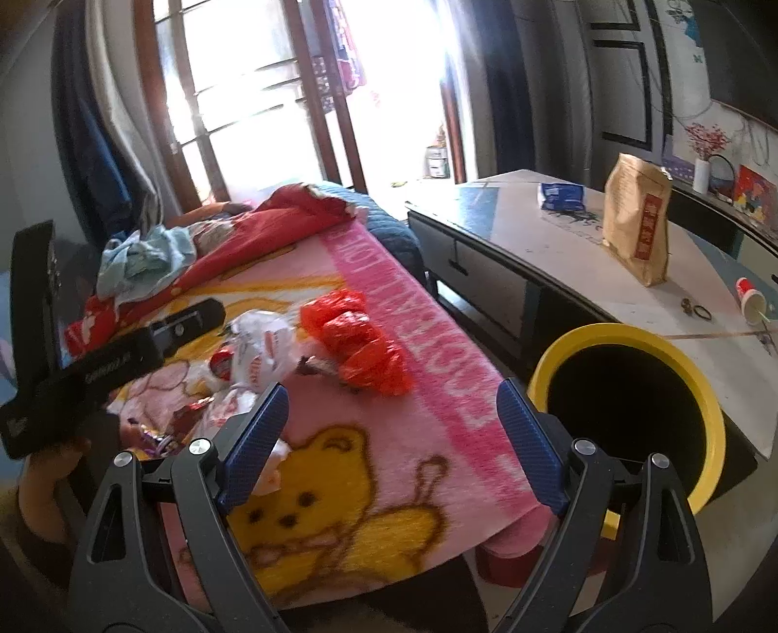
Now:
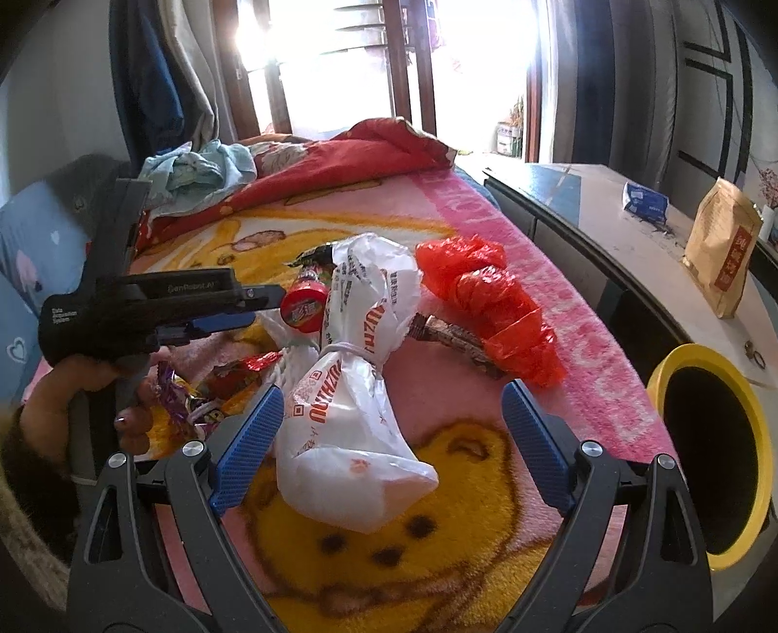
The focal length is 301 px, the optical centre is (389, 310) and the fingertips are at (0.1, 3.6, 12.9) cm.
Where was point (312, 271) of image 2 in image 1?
[233, 337]
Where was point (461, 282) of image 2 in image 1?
[324, 328]
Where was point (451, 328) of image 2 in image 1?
[324, 363]
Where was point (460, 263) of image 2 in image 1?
[327, 314]
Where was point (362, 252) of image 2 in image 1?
[250, 323]
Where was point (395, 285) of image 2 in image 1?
[277, 340]
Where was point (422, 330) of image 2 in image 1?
[304, 367]
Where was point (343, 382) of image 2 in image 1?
[238, 407]
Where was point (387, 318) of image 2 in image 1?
[264, 364]
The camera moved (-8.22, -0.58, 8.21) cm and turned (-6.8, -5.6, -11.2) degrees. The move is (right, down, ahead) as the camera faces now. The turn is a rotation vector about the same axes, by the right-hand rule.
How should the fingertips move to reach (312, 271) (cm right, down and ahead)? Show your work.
Match in image 1: (233, 337)
Lens distortion: too large to triangulate
Depth by eye ≈ 22.3 cm
Right of the camera = (x − centre x) × depth ÷ focal length = (312 − 389) × 22.3 ÷ 301 = -5.7 cm
Down from the camera = (y − centre y) × depth ÷ focal length = (271 − 310) × 22.3 ÷ 301 = -2.9 cm
From the fingertips = (right, down, depth) − fingertips = (-5.7, -2.9, 22.3) − (0.1, 3.6, 12.9) = (-5.8, -6.5, 9.4) cm
Between the fingers? no
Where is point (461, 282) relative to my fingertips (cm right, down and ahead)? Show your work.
Match in image 1: (324, 328)
Lens distortion: small
With the camera's turn undone = (324, 328) rotated by (6.8, 5.6, 11.2) degrees = (355, 282)
Disparity in x = 355 − 461 = -106 px
Pixels from centre = 355 − 389 = -34 px
Depth = (focal length × move right − pixels from centre × move ahead) ÷ disparity = (301 × (-8.22) − (-34) × 8.21) ÷ (-106) = (-2474.22 − (-279.14)) ÷ (-106) = -2195.08 ÷ (-106) = 20.7 cm
Right of the camera ≈ 5.1 cm
Down from the camera ≈ -2.0 cm
From the fingertips = (right, down, depth) − fingertips = (5.1, -2.0, 20.7) − (0.1, 3.6, 12.9) = (5.0, -5.6, 7.8) cm
Between the fingers? no
